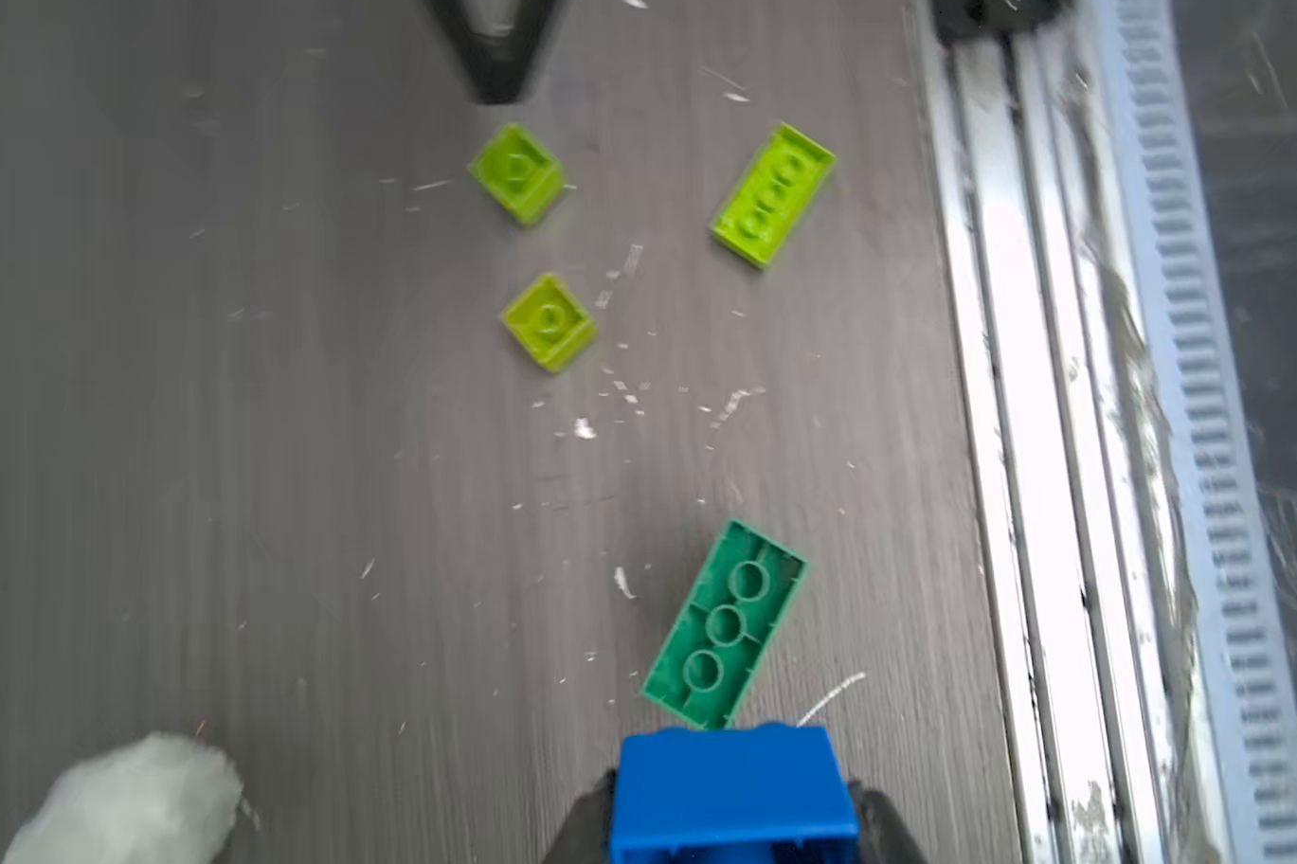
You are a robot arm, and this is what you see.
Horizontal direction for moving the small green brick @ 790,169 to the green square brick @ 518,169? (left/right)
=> left
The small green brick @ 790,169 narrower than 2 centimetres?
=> no
